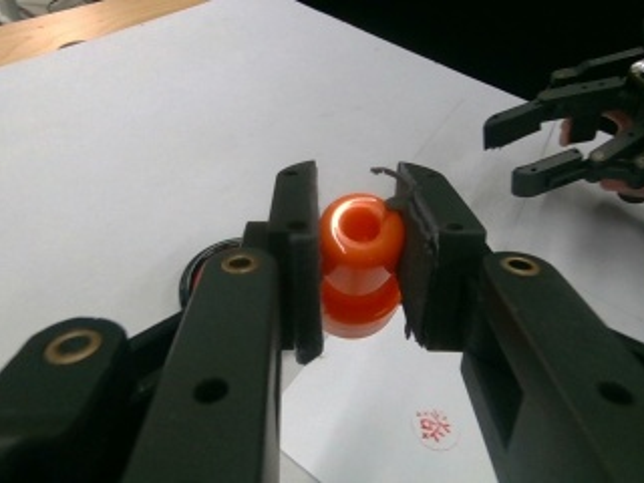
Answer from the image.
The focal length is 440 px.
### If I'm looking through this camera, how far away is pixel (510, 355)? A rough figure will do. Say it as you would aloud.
seven centimetres

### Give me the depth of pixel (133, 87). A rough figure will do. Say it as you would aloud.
thirty-four centimetres

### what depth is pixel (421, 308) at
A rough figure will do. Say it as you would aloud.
nine centimetres

